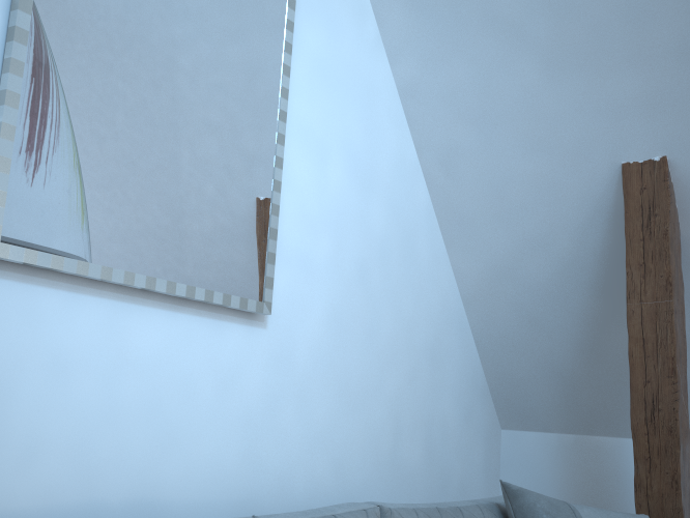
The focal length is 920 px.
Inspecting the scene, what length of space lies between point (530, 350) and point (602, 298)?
416 millimetres

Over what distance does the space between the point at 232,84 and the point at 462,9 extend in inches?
38.5

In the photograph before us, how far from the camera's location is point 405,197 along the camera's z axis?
3.42 m

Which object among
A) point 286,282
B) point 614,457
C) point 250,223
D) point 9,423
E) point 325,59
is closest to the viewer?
point 9,423

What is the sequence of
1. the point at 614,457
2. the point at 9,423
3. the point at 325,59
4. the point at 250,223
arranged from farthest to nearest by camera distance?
the point at 614,457
the point at 325,59
the point at 250,223
the point at 9,423

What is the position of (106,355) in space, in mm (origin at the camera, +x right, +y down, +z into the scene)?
(-569, 231, 2179)

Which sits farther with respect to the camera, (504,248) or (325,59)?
(504,248)

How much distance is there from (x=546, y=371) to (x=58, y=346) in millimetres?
2257

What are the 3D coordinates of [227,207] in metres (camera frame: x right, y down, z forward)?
(-0.32, -0.14, 2.52)

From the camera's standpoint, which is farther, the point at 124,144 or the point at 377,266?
the point at 377,266

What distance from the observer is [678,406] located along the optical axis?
3025 millimetres

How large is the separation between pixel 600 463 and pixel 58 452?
2.45 meters

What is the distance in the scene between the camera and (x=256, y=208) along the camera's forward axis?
2625mm

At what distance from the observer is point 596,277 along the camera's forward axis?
11.2ft

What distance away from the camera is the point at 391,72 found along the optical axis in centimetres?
337

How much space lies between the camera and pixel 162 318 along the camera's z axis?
2.34m

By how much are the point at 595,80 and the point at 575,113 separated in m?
0.14

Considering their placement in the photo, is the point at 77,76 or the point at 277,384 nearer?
the point at 77,76

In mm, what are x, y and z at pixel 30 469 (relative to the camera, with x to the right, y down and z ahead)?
(-683, 458, 1987)

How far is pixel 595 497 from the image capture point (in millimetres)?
3775

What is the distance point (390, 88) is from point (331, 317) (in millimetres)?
922

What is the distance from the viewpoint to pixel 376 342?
10.5 ft

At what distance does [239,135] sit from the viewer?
2.57 meters
